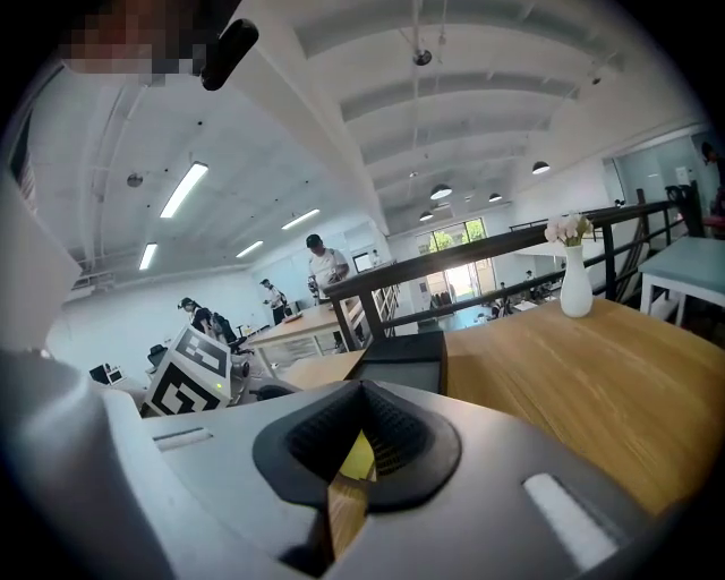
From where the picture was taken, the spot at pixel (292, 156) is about 282.4 centimetres away.
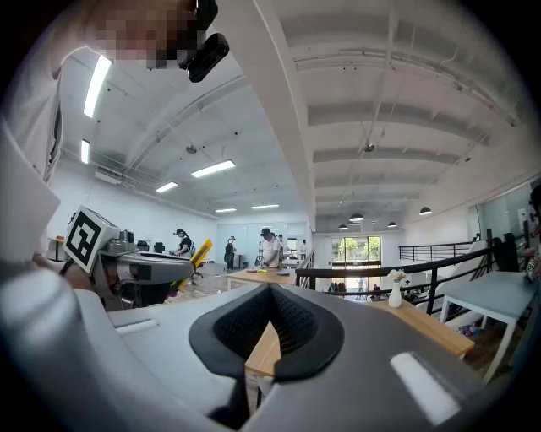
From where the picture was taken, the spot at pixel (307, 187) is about 201.4 centimetres away.
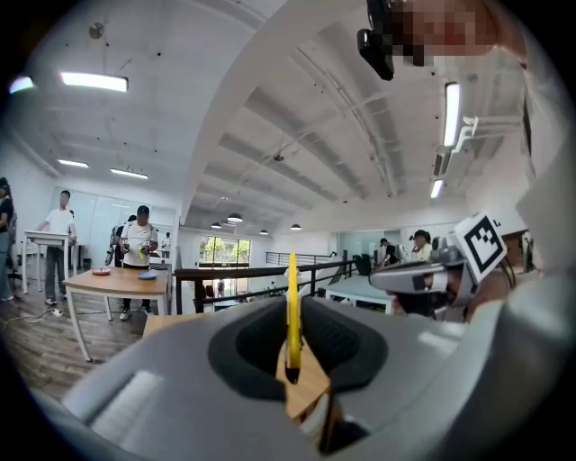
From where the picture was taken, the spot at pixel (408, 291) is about 13.4 centimetres away.
